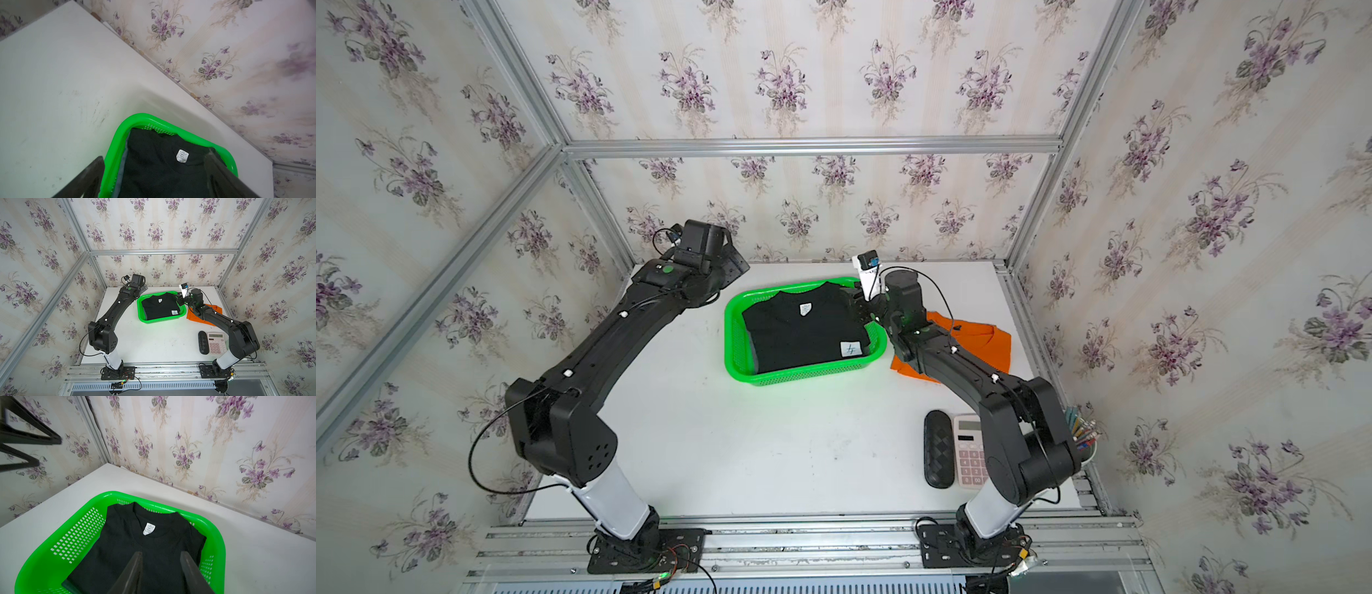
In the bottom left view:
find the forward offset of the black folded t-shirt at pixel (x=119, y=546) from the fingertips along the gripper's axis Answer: 13.5 cm
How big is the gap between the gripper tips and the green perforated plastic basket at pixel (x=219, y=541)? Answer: 18.2 cm
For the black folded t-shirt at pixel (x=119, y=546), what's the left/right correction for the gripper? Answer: 10.3 cm left
